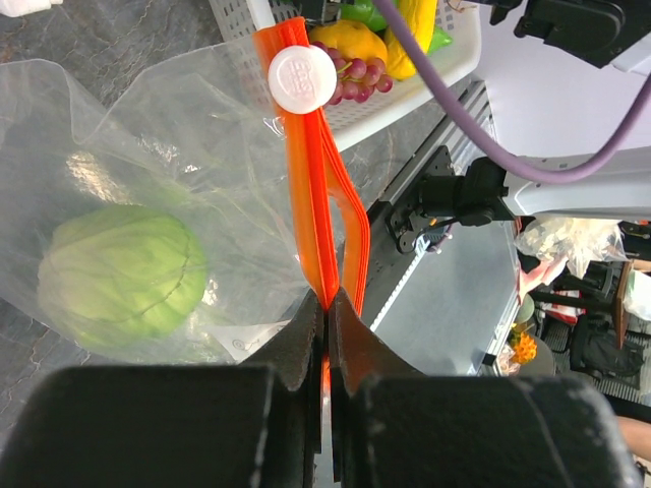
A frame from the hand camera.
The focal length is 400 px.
> Estimate how far from the lens the point at 60,94 is. Roughly is fine. Spell it out.
two hundred seventy-eight millimetres
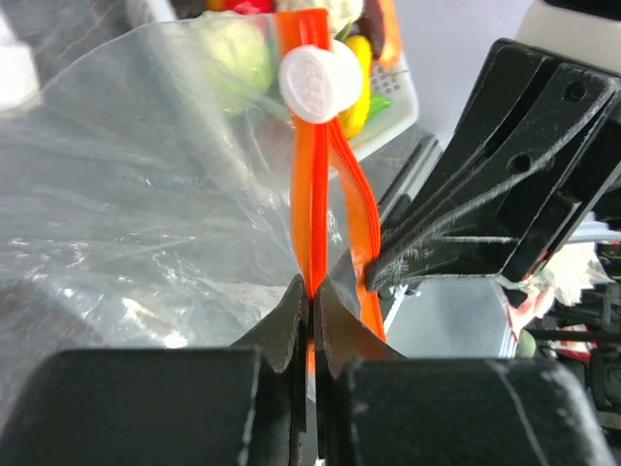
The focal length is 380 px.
> Estimate how far from the lens the point at 505,20 is. Roughly is fine. Spell it out.
six hundred thirteen millimetres
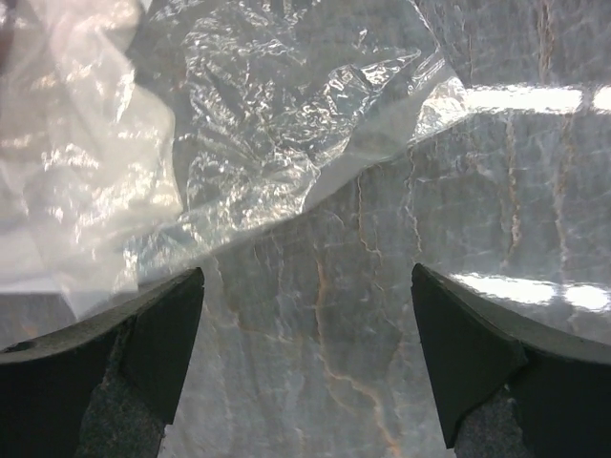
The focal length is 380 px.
> Estimate how far from the lens the point at 519,360 is. Roughly is fine. Spell it out.
seventy-three millimetres
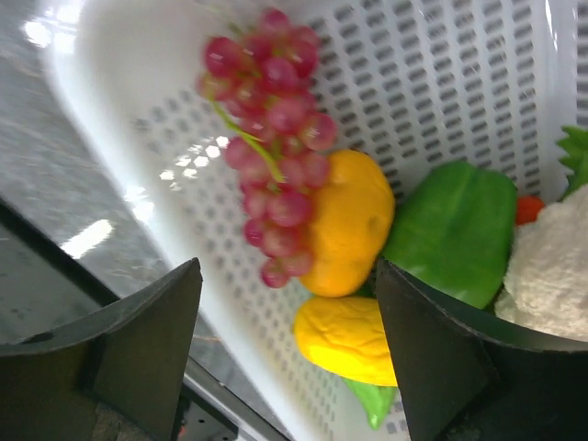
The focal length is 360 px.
> Estimate how far from the lens the point at 423,189 is. Roughly is fine. Spell it out.
two hundred fourteen millimetres
